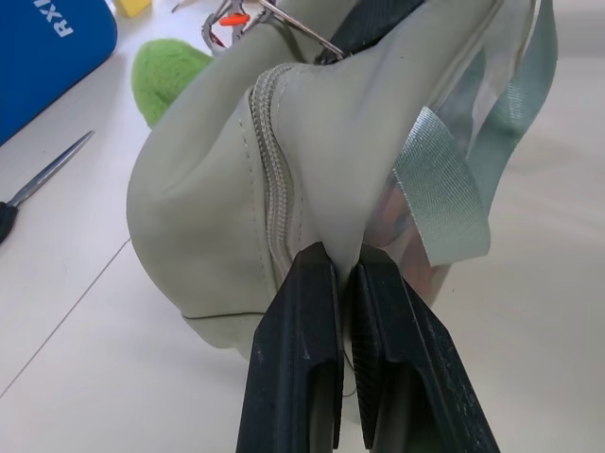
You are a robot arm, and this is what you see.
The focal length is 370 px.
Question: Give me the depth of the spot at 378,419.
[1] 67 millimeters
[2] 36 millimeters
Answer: 1

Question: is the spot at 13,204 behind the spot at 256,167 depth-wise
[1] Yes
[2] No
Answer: 1

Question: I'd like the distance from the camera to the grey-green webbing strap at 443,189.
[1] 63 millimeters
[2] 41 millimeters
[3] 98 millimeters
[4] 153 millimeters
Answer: 3

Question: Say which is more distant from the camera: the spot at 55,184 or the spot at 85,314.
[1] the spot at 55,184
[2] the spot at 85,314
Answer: 1

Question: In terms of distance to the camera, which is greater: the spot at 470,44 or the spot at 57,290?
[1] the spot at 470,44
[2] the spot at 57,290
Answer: 2

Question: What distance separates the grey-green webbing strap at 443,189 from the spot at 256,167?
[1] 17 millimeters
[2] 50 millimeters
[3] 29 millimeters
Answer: 2

